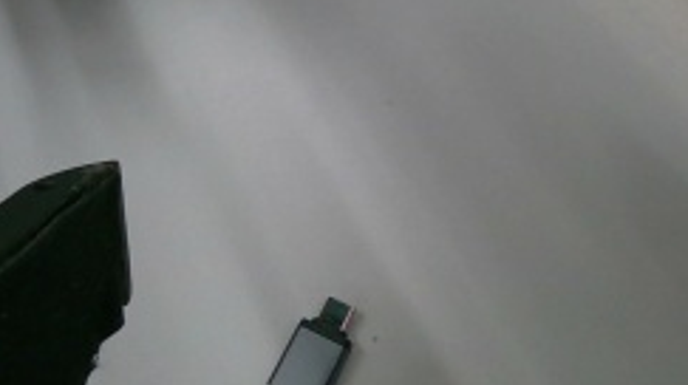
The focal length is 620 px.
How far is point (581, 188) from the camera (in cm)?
17.6
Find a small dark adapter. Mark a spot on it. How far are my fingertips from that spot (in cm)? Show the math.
Where the fingertips would meet: at (412, 171), depth: about 11.2 cm
Small dark adapter: at (304, 375), depth: about 15.2 cm
Forward = object depth - fingertip depth = 15.2 - 11.2 = 4.0 cm
Right of the fingertips: about -2.4 cm
Down from the fingertips: about 5.3 cm
Straight-line distance = sqrt(forward^2 + right^2 + down^2) = sqrt(4.0^2 + (-2.4)^2 + 5.3^2) = 7.1 cm
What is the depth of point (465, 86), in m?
0.20
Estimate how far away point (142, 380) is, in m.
0.16
